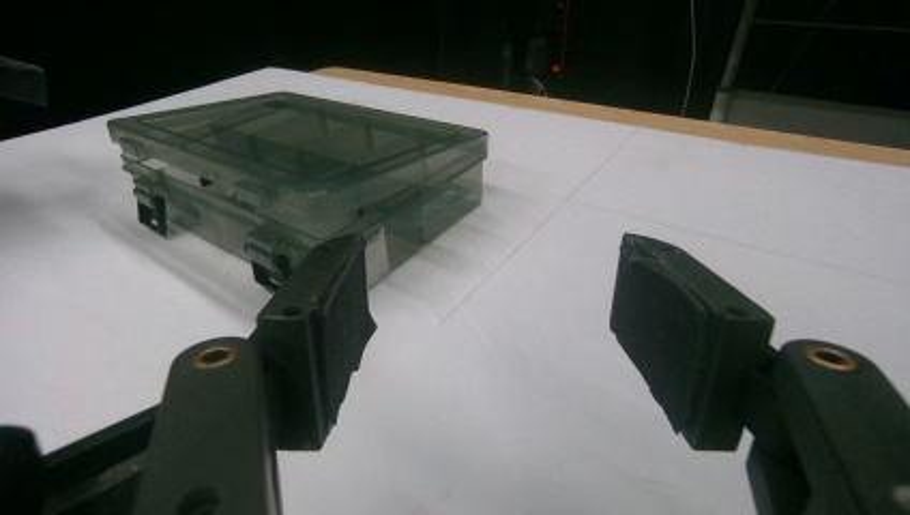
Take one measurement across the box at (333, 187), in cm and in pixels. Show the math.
Real size ~ 20.9 cm
Edges: (133, 192), (481, 185)
Size in the image = sqrt((481 - 133)**2 + (192 - 185)**2) = 348 px
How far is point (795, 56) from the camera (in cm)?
139.3
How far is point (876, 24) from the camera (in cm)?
125.6
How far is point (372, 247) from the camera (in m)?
0.224
